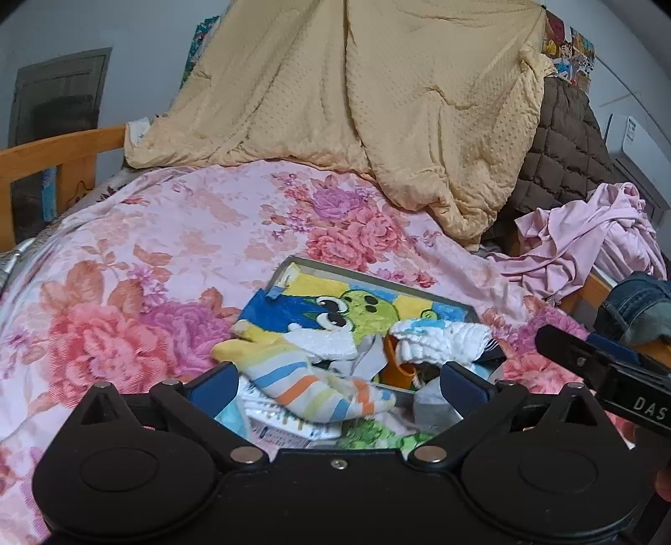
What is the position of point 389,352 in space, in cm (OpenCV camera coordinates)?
(6.0, 7.7, 37.2)

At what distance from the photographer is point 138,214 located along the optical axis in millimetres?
383

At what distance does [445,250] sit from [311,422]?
50.6 cm

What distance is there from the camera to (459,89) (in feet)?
2.846

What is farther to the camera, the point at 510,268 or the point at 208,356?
the point at 510,268

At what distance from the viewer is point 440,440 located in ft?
0.211

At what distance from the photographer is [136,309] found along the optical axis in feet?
0.990

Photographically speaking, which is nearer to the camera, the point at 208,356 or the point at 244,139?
the point at 208,356

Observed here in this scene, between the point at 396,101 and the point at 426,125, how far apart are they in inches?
5.00

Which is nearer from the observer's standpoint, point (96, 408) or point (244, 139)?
point (96, 408)

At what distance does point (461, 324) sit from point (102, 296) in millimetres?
445

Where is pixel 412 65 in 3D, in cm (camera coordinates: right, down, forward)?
(25.3, -77.4, 86.3)

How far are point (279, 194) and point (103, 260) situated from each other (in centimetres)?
45.8

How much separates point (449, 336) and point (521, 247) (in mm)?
537

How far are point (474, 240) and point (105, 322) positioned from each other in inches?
32.38

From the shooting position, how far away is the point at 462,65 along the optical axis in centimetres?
85.3

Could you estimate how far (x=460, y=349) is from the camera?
1.132 ft

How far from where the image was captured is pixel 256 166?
73.0 cm

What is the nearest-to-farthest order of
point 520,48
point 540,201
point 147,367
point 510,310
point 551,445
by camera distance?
point 551,445
point 147,367
point 510,310
point 540,201
point 520,48

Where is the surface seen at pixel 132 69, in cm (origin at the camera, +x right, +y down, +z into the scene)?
(-92.8, -98.5, 91.0)

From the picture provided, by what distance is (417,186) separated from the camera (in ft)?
2.366

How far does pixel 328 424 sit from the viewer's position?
0.884ft

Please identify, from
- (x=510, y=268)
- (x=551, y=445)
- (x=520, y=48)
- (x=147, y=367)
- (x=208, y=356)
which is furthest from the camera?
(x=520, y=48)
